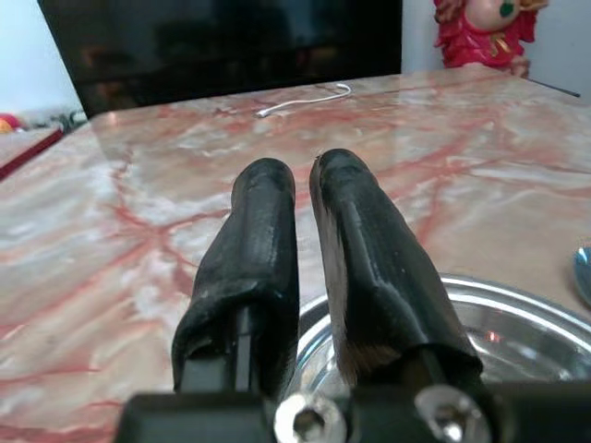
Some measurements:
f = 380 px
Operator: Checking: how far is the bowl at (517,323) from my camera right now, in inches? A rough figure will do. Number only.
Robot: 7
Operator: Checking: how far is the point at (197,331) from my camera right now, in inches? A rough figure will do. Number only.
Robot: 3
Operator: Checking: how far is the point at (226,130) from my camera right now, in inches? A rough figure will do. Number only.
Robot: 25
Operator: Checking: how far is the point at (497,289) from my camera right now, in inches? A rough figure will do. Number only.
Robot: 8
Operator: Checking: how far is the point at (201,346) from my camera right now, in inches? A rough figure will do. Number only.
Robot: 3
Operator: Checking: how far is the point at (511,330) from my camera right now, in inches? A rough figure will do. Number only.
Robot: 7
